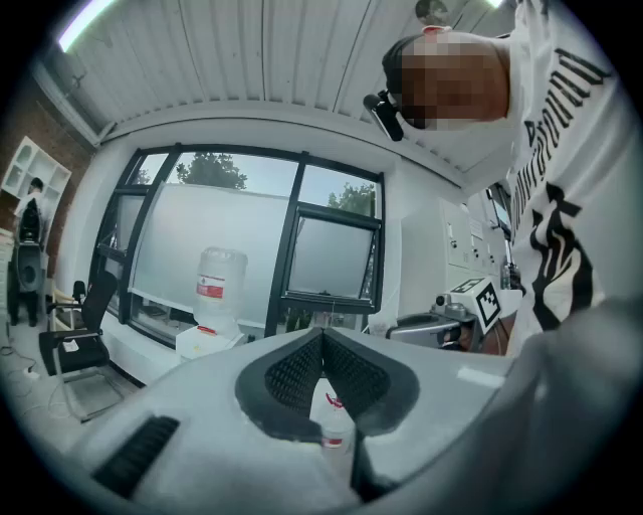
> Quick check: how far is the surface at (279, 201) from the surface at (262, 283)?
0.80 m.
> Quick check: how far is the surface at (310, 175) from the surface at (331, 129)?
0.54 m.
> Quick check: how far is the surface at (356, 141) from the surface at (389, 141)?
0.39 m.
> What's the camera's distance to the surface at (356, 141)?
1.36 m.
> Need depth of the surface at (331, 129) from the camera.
1.27 m.
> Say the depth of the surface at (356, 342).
0.08 m.
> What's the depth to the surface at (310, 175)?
1.59 m.
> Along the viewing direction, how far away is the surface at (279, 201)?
1.43 m.
